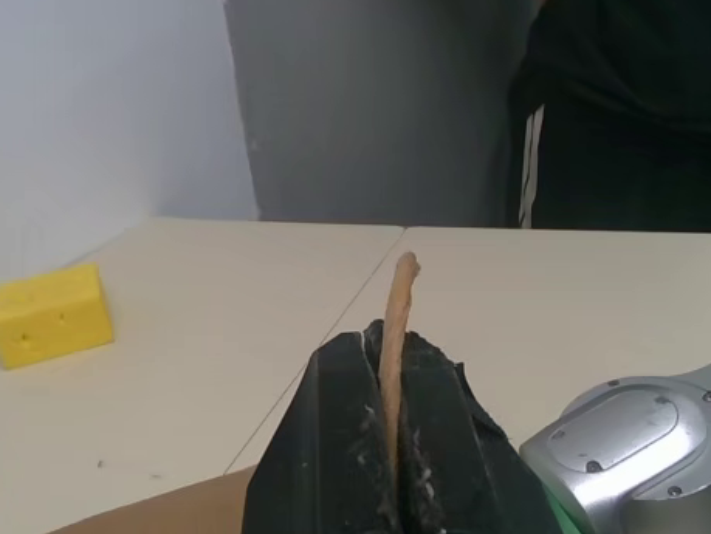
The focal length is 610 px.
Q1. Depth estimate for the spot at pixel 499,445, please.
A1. 0.066 metres.

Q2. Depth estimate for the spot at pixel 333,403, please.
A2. 0.069 metres.

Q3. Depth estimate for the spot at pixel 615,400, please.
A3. 0.222 metres.

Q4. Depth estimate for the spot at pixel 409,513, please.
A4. 0.060 metres.

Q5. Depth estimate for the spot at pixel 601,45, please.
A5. 0.894 metres.

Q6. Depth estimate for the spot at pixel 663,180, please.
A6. 0.923 metres.

